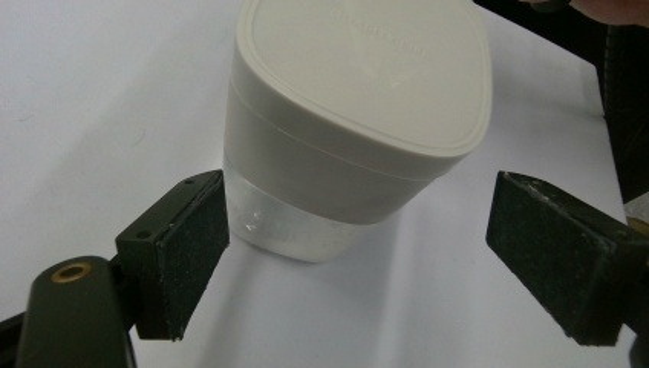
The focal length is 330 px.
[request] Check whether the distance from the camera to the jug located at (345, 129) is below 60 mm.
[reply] no
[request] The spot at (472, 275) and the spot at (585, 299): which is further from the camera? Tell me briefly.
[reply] Probably the spot at (472, 275).
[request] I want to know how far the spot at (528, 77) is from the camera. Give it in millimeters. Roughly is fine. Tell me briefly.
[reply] Roughly 316 mm.
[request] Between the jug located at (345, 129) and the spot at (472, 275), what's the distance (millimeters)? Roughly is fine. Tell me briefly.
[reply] approx 163 mm
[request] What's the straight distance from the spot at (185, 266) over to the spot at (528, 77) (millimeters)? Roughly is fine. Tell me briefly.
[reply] Roughly 353 mm.
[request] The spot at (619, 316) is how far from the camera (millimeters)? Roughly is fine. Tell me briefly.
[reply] Looks like 67 mm.
